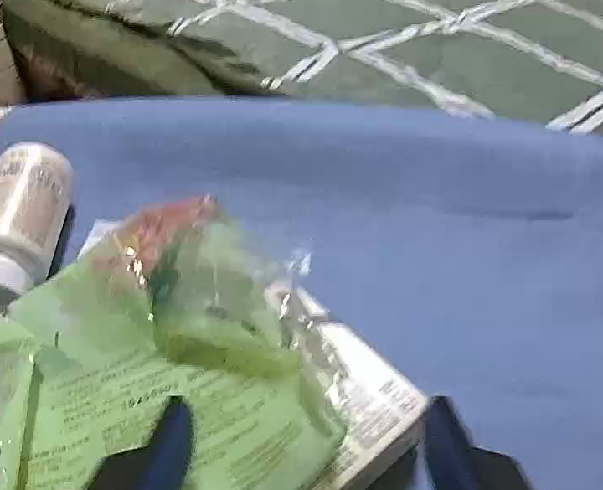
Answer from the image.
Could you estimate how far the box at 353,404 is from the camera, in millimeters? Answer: 154
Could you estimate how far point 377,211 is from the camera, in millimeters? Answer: 254
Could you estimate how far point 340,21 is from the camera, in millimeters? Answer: 897
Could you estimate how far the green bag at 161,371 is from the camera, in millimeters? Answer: 161
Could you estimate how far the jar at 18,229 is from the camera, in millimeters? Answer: 215
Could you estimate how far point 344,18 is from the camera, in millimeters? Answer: 910
